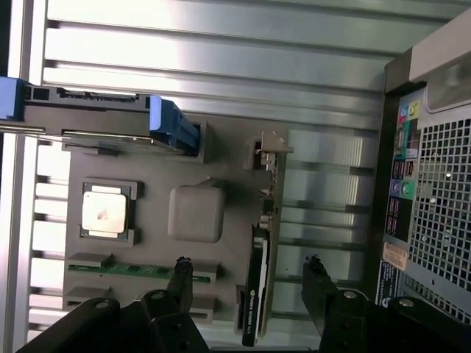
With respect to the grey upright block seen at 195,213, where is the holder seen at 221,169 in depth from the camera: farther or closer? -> Farther
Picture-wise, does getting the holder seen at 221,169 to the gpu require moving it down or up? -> Down
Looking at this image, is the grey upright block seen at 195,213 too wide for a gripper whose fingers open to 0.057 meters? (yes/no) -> No
